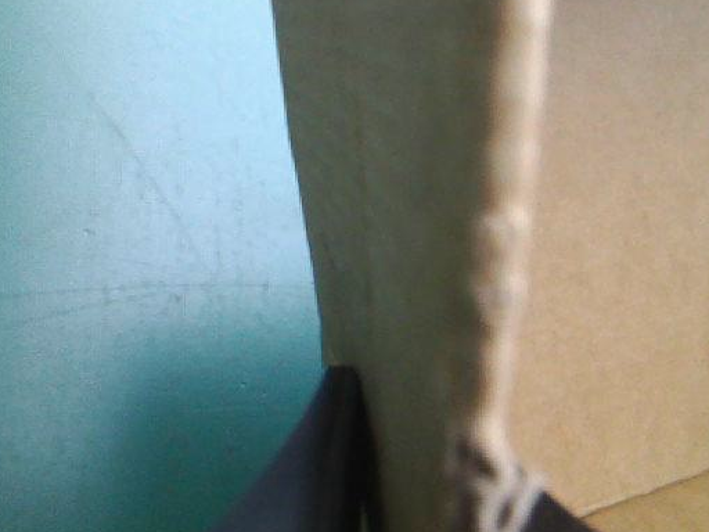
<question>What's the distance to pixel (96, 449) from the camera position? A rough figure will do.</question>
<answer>Around 0.28 metres</answer>
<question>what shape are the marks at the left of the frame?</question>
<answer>Thin, mostly straight lines</answer>
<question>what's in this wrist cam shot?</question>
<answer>A blurry close-up of a brown cardboard object with a worn edge against a scratched teal surface, with dark shapes along the bottom.</answer>
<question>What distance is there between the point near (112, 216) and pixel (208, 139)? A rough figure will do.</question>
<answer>Around 0.06 metres</answer>
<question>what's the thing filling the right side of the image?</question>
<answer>Brown cardboard, likely a box</answer>
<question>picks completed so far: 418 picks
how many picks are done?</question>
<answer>418 picks have been completed so far.</answer>
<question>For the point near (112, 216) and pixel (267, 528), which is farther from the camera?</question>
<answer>The point near (112, 216)</answer>
